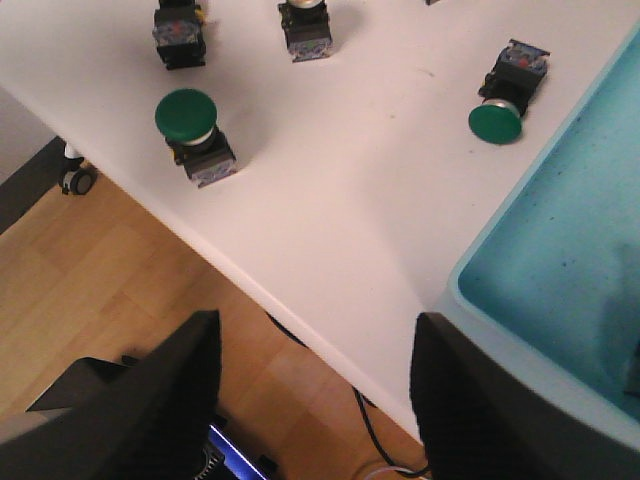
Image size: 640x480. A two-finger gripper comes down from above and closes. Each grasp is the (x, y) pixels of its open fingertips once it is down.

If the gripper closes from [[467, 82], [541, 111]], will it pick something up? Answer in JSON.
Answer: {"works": true}

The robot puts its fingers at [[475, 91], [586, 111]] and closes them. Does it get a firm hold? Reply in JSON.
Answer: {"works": false, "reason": "blocked"}

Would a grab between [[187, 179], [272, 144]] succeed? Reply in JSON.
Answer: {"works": false, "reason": "slips"}

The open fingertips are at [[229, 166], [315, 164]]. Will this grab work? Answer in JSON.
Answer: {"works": false, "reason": "finger_hits_object"}

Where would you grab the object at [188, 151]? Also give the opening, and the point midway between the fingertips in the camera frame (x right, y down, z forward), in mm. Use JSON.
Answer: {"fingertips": [[153, 156], [237, 121]], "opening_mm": 61, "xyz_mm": [-82, -61, 335]}

